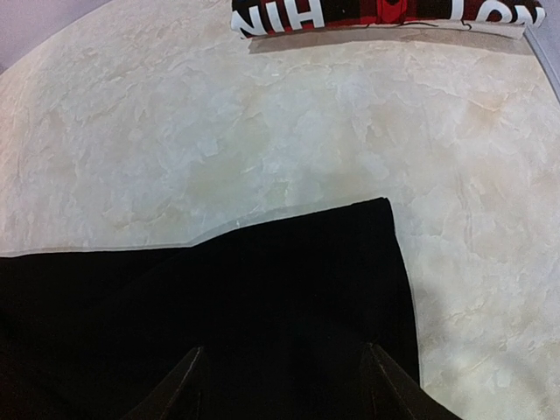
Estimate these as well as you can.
To point right at the cloth at (255, 17), the image-frame shift for the gripper is up.
Measured along the approach axis, the fingertips are short of the cloth at (255, 17) by 7 inches.
Measured at the fingertips, my distance to the black garment at (283, 301) is 4 inches.
